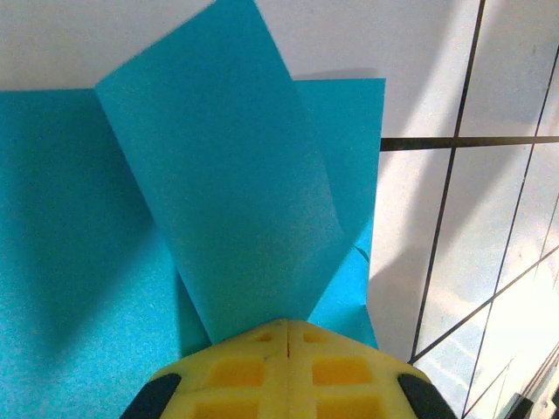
What is the direct line distance between the paper @ (236,175) and the spot at pixel (329,117) in centimetres? Just the number.
3.0
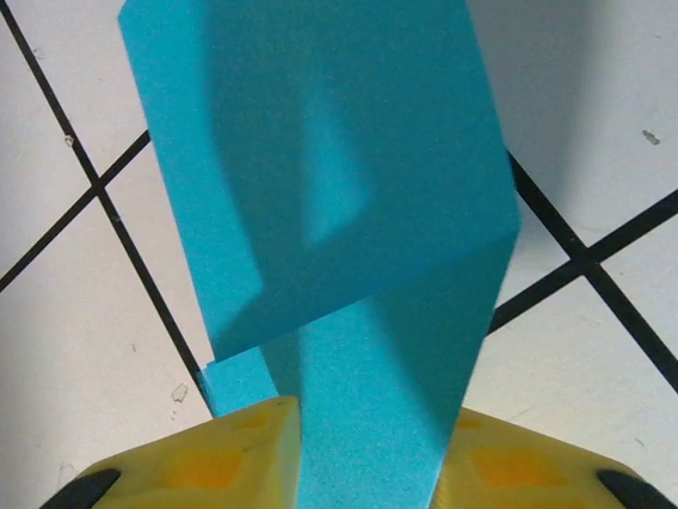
What is the direct line distance between the paper @ (326,175) and the spot at pixel (617,51) in centimetres? Just the number.
6.8
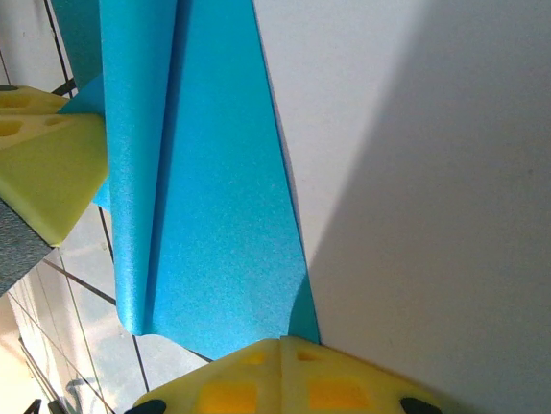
What is the direct line distance between the sheet @ (214,196) and the spot at pixel (89,127) in centimetres? Just the number.
5.1
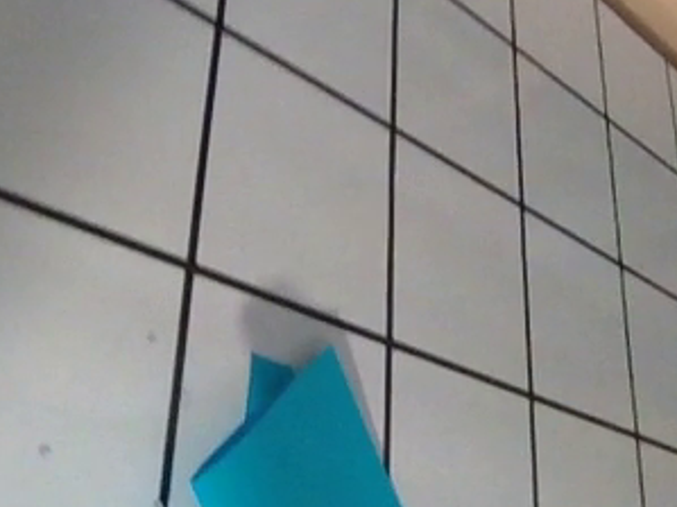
What is the direct line distance between the spot at pixel (612,66) and the spot at pixel (152,37) in centimetres? Just the number.
38.0
